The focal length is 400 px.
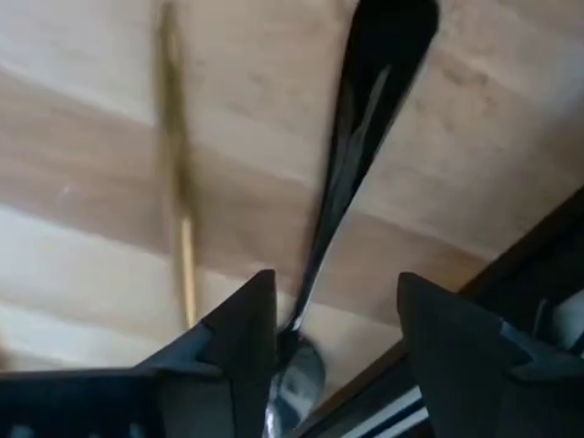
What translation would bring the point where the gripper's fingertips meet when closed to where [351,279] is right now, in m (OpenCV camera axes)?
(0.004, 0.001, 0.019)

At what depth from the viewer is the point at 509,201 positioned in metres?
0.102

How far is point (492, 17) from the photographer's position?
0.073 m

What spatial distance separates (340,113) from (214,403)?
64mm

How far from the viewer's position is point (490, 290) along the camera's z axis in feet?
0.383

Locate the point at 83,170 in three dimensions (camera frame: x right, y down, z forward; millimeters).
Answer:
(-54, -12, 104)

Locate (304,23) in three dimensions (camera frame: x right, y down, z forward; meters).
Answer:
(0.003, -0.038, 0.076)

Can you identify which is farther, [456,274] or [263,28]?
[456,274]

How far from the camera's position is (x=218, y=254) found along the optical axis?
4.84 inches

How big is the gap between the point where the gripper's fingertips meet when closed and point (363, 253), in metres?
0.014

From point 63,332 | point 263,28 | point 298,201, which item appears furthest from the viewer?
point 63,332

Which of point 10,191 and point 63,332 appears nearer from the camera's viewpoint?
point 10,191

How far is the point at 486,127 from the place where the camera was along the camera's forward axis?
8.9 cm

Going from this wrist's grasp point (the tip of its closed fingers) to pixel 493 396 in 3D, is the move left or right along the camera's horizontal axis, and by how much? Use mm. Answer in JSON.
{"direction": "right", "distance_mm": 17}

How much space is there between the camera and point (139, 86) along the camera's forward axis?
87 mm

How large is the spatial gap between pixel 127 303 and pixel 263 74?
10.0 centimetres

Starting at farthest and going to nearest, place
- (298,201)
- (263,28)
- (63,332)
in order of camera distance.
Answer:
1. (63,332)
2. (298,201)
3. (263,28)

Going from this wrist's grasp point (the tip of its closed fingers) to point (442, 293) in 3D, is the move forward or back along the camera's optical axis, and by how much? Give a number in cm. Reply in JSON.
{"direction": "back", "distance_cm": 2.1}

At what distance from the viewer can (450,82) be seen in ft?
0.270

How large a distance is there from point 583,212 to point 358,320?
0.079 metres

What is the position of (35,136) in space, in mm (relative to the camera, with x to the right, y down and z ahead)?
(-62, -20, 98)

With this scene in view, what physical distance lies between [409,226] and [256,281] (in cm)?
4.7

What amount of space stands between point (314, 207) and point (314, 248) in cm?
1.6

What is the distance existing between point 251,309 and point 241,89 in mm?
47

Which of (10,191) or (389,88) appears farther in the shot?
(10,191)

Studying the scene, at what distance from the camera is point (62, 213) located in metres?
0.115

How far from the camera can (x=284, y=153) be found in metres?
0.097
